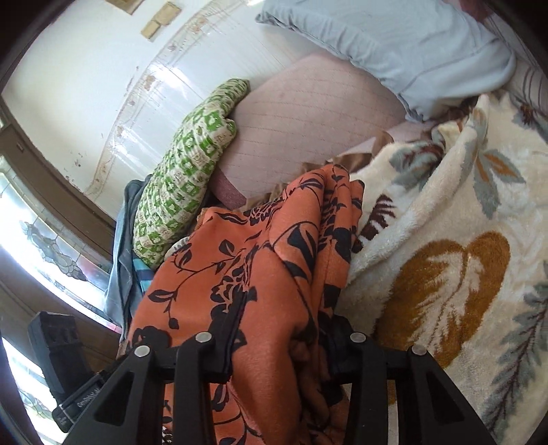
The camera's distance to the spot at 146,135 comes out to 71.0cm.
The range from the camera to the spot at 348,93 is 33.0cm.
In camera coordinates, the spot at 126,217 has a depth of 57.8cm.
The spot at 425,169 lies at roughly 19.9cm from the camera.
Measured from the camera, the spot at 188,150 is 41.5cm away.
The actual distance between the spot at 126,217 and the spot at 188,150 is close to 37.3cm.
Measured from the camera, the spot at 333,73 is 32.2cm away.
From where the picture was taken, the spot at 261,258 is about 10.0cm away.
